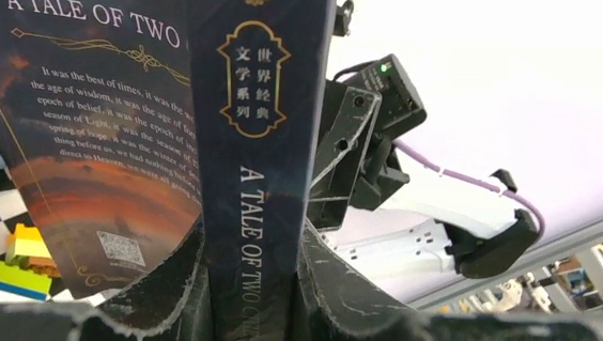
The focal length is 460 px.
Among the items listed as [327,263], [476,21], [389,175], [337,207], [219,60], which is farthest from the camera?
[476,21]

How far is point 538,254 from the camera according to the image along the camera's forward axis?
869mm

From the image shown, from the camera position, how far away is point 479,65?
0.763m

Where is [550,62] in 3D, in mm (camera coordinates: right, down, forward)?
(378, -166, 733)

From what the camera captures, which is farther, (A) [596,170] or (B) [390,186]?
(A) [596,170]

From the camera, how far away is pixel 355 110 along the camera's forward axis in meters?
0.315

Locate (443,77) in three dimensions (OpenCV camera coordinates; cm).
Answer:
(23.3, -15.5, 78.5)

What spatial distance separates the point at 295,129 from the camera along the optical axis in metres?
0.072

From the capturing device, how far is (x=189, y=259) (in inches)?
3.87

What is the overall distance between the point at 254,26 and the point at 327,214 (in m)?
0.282

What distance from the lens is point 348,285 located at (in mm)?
85

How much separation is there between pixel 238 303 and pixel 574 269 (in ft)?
3.721

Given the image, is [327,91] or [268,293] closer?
[268,293]

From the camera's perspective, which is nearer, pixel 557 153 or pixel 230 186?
pixel 230 186

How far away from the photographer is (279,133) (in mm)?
72

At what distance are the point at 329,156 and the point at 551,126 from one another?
2.017 ft

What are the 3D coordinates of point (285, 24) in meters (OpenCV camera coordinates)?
(-0.002, -0.019, 0.060)

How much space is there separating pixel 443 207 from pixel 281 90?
1.623ft

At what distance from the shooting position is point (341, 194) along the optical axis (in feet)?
1.105

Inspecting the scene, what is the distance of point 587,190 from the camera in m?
0.818

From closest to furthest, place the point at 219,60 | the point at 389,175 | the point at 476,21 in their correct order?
the point at 219,60 → the point at 389,175 → the point at 476,21

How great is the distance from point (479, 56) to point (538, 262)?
0.394m
